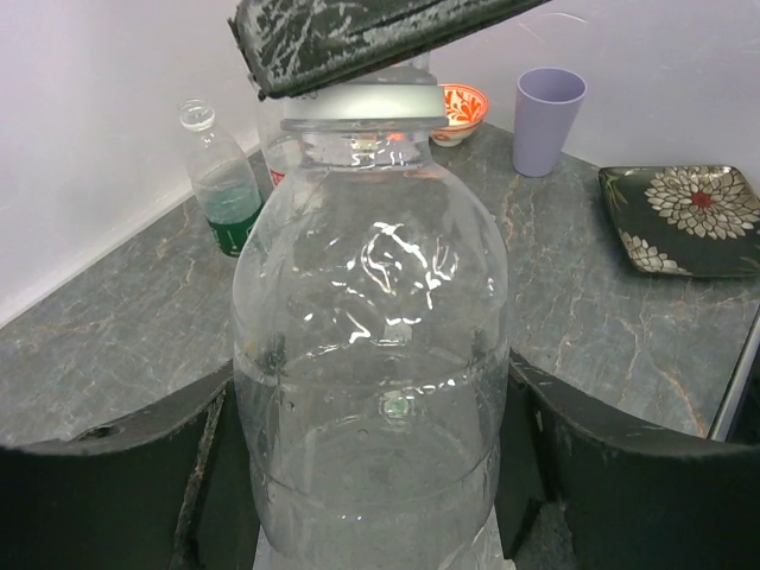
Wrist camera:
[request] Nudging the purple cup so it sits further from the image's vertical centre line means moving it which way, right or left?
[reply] right
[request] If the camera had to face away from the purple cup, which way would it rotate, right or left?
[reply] left
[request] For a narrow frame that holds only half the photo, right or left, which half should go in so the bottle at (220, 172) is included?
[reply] left
